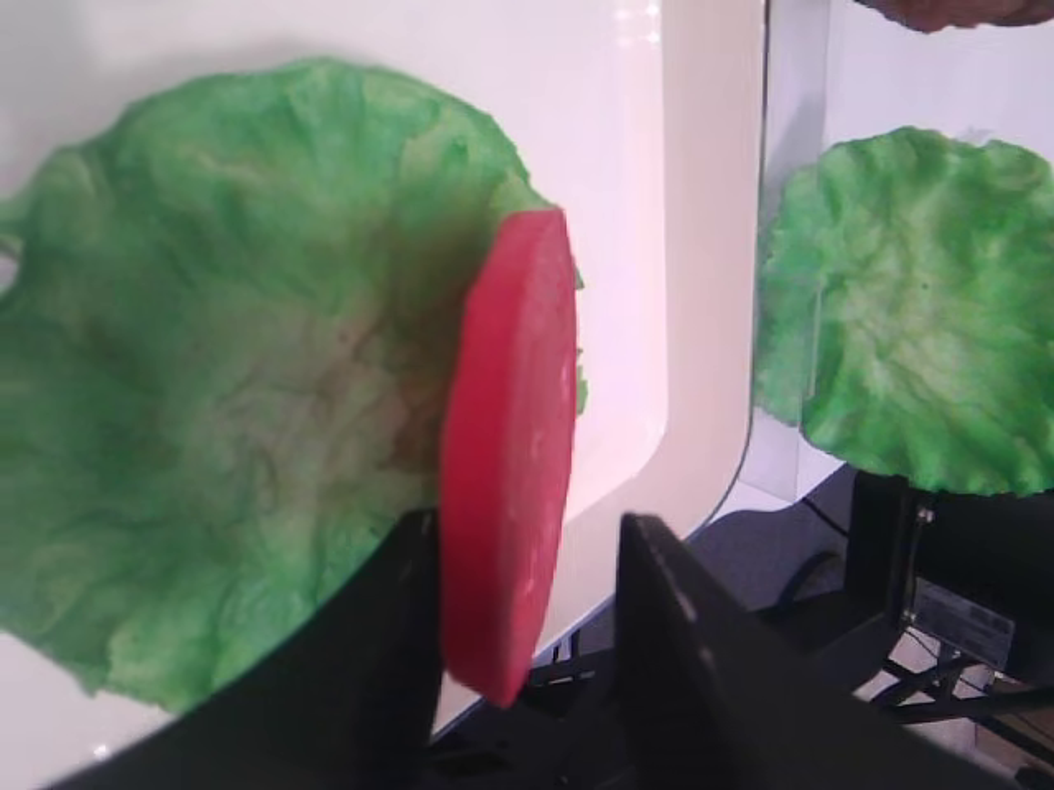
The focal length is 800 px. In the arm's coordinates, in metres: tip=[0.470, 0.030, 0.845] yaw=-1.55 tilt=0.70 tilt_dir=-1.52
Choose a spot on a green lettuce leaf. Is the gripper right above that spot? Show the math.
Green lettuce leaf: pixel (216, 413)
Going straight down, the gripper lands at: (373, 440)
Gap right in the picture ≈ -0.029 m
Gap up in the picture ≈ 0.014 m
Picture right, in the arm's axes = (cos(yaw), sin(yaw)) = (cos(-1.55), sin(-1.55)) = (0.021, -1.000)
Picture up, in the arm's axes = (-sin(yaw), cos(yaw)) = (1.000, 0.021)
Move = gap right * picture right + gap up * picture up = -0.029 * (0.021, -1.000) + 0.014 * (1.000, 0.021) = (0.013, 0.029) m
New position = tip + move = (0.470, 0.030) + (0.013, 0.029) = (0.483, 0.059) m
Length of the move = sqrt(0.013^2 + 0.029^2) = 0.032 m
Lined up (within 0.02 m)? 0.032 >= 0.02, so no
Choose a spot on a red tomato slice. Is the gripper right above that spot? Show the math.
Red tomato slice: pixel (513, 446)
Going straight down, the gripper lands at: (373, 440)
Gap right in the picture ≈ -0.010 m, after correcting for the viewing angle (in raw pixels, the point is right of the landing spot)
Gap up in the picture ≈ 0.022 m
Picture right, in the arm's axes = (cos(yaw), sin(yaw)) = (cos(-1.55), sin(-1.55)) = (0.021, -1.000)
Picture up, in the arm's axes = (-sin(yaw), cos(yaw)) = (1.000, 0.021)
Move = gap right * picture right + gap up * picture up = -0.010 * (0.021, -1.000) + 0.022 * (1.000, 0.021) = (0.022, 0.010) m
New position = tip + move = (0.470, 0.030) + (0.022, 0.010) = (0.492, 0.040) m
Length of the move = sqrt(0.022^2 + 0.010^2) = 0.024 m
Lined up (within 0.02 m)? 0.024 >= 0.02, so no
